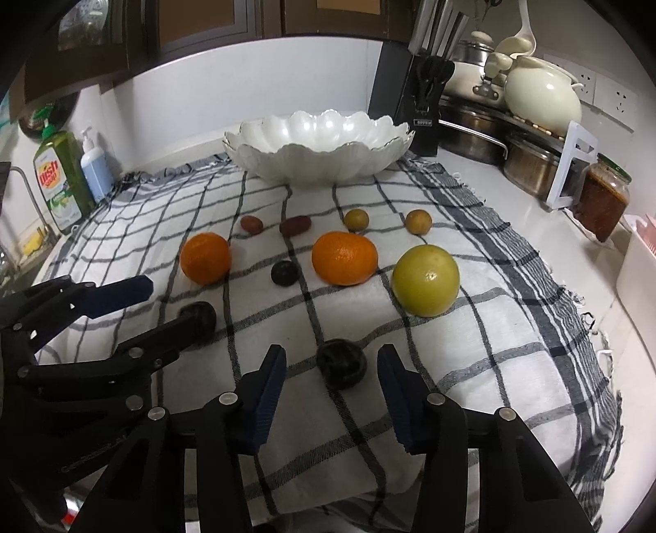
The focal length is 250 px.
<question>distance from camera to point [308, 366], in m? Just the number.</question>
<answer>0.145</answer>
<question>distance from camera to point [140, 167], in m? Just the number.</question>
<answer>0.389</answer>
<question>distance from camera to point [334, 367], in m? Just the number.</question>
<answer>0.127</answer>
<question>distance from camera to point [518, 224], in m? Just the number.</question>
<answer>0.262</answer>
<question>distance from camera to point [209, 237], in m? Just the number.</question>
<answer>0.186</answer>
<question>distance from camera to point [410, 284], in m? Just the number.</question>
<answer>0.154</answer>
